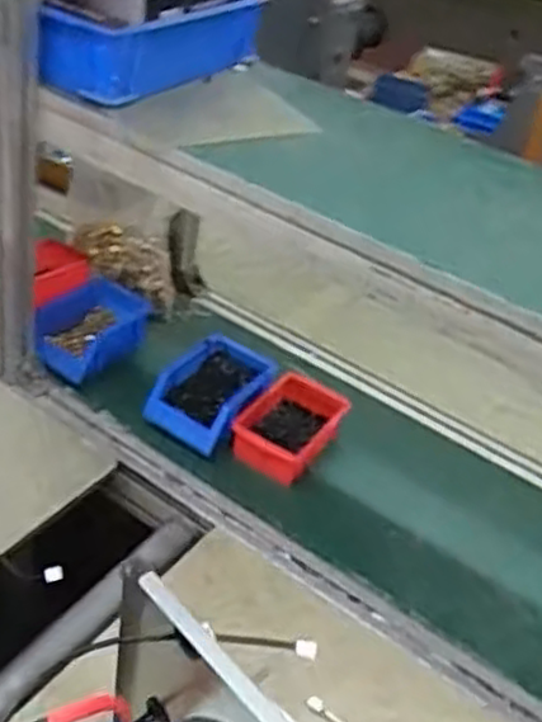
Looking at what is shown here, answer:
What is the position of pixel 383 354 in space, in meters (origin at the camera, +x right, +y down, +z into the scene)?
(0.180, -0.011, 1.397)

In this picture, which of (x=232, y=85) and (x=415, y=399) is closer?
(x=232, y=85)

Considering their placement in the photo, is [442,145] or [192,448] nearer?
[442,145]

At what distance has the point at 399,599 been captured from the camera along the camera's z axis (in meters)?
0.96

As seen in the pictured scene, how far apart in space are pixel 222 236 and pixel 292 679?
80.4cm

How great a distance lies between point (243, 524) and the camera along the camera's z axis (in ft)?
3.33

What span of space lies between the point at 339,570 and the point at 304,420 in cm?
22.3

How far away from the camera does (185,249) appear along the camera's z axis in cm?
132.9

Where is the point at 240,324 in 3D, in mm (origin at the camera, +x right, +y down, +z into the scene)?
(-48, -57, 1338)

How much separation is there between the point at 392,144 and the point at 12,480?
0.58 metres

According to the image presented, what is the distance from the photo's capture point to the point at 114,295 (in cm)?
122.8

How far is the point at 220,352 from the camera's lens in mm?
1163

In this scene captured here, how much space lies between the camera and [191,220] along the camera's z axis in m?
1.27

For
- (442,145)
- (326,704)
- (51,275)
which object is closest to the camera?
(326,704)

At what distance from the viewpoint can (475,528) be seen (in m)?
1.09

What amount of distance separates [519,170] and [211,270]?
684mm

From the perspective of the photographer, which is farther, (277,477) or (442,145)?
(277,477)

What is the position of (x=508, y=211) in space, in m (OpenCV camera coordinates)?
(0.233, -0.148, 0.858)

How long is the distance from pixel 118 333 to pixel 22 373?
0.14 metres

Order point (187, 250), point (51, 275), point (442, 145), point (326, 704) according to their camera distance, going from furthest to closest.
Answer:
point (187, 250) → point (51, 275) → point (442, 145) → point (326, 704)

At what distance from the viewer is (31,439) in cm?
104.5

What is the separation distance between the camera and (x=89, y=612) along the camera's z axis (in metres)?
0.90

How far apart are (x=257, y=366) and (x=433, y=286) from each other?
453 mm
